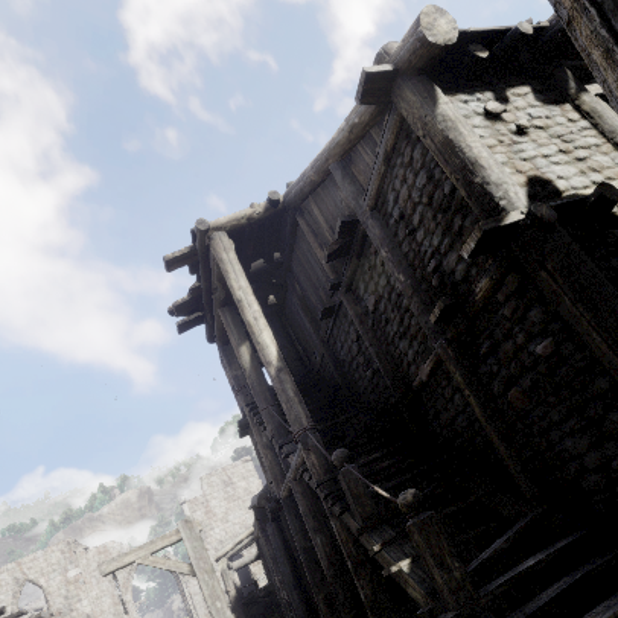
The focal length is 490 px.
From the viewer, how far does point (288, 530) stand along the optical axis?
47.2 feet

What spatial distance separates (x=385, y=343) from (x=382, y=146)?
3731mm

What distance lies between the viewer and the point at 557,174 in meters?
6.06

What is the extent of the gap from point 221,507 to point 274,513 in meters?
25.4

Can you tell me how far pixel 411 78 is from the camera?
6689 mm

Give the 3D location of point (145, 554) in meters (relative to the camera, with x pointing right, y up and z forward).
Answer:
(-2.60, -3.98, 7.90)

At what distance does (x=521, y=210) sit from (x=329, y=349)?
26.1 feet

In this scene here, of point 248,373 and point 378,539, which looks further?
point 248,373

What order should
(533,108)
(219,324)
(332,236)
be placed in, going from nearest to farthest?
(533,108) → (332,236) → (219,324)

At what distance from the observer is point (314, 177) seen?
1040cm

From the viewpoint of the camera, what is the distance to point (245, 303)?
34.4 ft

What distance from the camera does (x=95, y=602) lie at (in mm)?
32582

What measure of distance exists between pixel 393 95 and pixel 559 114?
2.46 metres

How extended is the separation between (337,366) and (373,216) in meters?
4.95

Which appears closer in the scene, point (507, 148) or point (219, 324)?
point (507, 148)

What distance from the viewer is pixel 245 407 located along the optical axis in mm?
13899

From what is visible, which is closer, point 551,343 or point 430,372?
point 551,343

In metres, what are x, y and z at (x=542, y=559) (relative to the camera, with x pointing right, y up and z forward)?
(2.62, -2.81, 4.93)

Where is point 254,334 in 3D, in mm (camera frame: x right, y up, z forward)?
(-1041, -538, 10122)

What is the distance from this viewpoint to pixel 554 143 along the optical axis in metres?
6.52

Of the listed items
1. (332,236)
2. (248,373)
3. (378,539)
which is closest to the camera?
(378,539)

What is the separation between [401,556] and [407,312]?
13.3 feet

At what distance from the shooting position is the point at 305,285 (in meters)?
13.1
